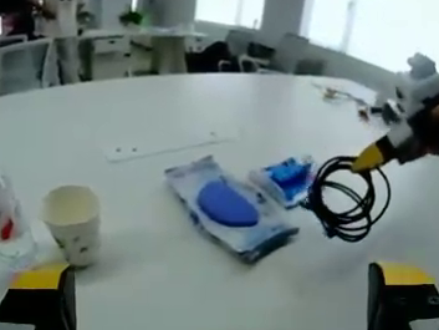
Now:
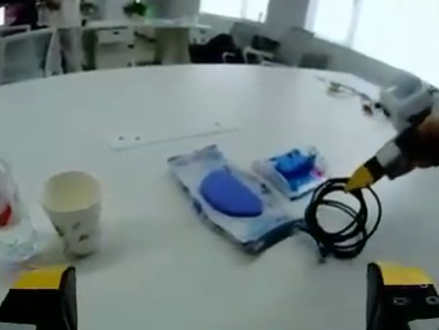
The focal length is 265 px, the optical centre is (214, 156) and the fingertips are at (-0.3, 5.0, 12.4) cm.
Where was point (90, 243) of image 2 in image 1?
[89, 255]
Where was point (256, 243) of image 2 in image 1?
[252, 252]
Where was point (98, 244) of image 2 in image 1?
[97, 256]
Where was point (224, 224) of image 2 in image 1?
[220, 234]
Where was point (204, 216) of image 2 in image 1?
[201, 226]
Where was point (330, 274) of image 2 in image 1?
[327, 282]
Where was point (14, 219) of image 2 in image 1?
[16, 233]
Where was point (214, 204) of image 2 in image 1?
[211, 215]
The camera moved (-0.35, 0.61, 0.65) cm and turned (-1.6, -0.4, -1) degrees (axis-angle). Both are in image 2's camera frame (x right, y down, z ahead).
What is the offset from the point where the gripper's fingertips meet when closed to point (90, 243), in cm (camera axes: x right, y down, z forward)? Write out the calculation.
Same point in image 1: (89, 255)
Lens distortion: too large to triangulate
Depth ≈ 25.9 cm
Right of the camera ≈ -13.8 cm
Down from the camera ≈ 9.7 cm
From the fingertips = (right, down, depth) - fingertips = (-13.8, 9.7, 25.9) - (-0.3, 5.0, 12.4) = (-13.5, 4.7, 13.5) cm
Would the fingertips close on that exact spot? no
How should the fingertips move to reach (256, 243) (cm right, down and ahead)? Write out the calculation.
Same point in image 1: (252, 252)
Lens distortion: small
Corrected for the turn = (252, 252) rotated by (1.6, 0.4, 1) degrees = (252, 244)
Disparity in x = 252 - 256 = -4 px, too small to triangulate
Depth ≈ 30.2 cm
Right of the camera ≈ 5.1 cm
Down from the camera ≈ 10.4 cm
From the fingertips = (right, down, depth) - fingertips = (5.1, 10.4, 30.2) - (-0.3, 5.0, 12.4) = (5.4, 5.4, 17.8) cm
Would the fingertips close on that exact spot? no
